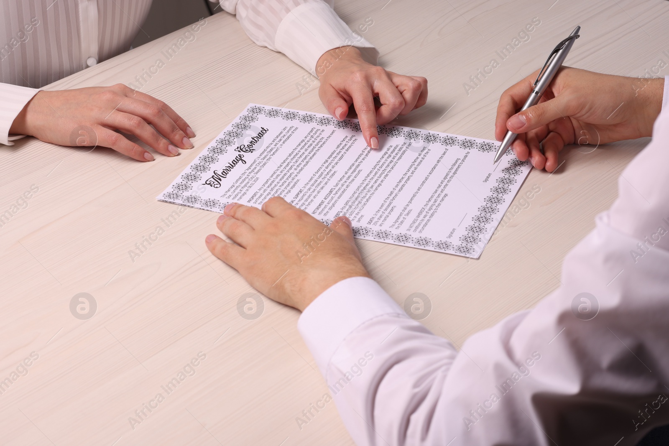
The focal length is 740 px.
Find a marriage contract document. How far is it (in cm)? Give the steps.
Pixel: (358, 177)
Edges: (197, 158), (513, 195)
Apparent span = √((513 − 197)² + (195 − 158)²) = 318 px
Actual span ≈ 26.7 cm
Depth = focal length × actual span / apparent span = 740 × 26.7 / 318 = 62.1 cm
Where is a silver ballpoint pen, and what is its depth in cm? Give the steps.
Pixel: (542, 83)
Edges: (493, 162), (577, 26)
Apparent span = √((577 − 493)² + (162 − 26)²) = 160 px
Actual span ≈ 13.7 cm
Depth = focal length × actual span / apparent span = 740 × 13.7 / 160 = 63.4 cm
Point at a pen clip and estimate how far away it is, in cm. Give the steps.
Pixel: (552, 54)
Edges: (532, 85), (575, 34)
Apparent span = √((575 − 532)² + (85 − 34)²) = 67 px
Actual span ≈ 5.7 cm
Depth = focal length × actual span / apparent span = 740 × 5.7 / 67 = 63.0 cm
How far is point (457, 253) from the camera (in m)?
0.556
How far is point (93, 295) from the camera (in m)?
0.551
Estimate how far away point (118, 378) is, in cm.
50.4
